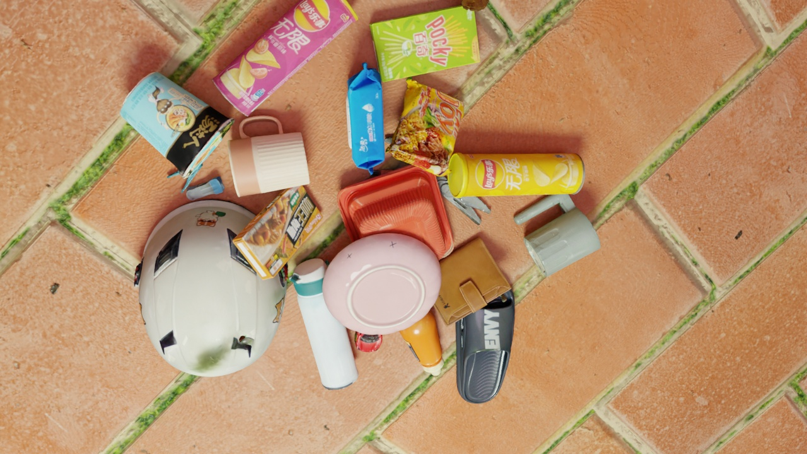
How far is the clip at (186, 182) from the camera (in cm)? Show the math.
Edges: (167, 177), (201, 165)
Actual span across the view ≈ 5.5 cm
Apparent span = √((201 - 167)² + (177 - 165)²) = 36 px
Focal length ≈ 580 px
Distance from the camera = focal length · actual span / apparent span = 580 · 5.5 / 36 = 88.6 cm
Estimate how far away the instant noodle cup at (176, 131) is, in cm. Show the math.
Edges: (136, 84), (209, 155)
Actual span across the view ≈ 14.1 cm
Apparent span = √((209 - 136)² + (155 - 84)²) = 102 px
Distance from the camera = focal length · actual span / apparent span = 580 · 14.1 / 102 = 80.2 cm
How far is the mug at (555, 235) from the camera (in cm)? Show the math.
Edges: (540, 199), (574, 262)
Actual span across the view ≈ 12.3 cm
Apparent span = √((574 - 540)² + (262 - 199)²) = 72 px
Distance from the camera = focal length · actual span / apparent span = 580 · 12.3 / 72 = 99.1 cm
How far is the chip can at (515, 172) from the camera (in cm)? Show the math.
Edges: (446, 175), (584, 175)
Actual span across the view ≈ 22.3 cm
Apparent span = 584 - 446 = 138 px
Distance from the camera = focal length · actual span / apparent span = 580 · 22.3 / 138 = 93.7 cm
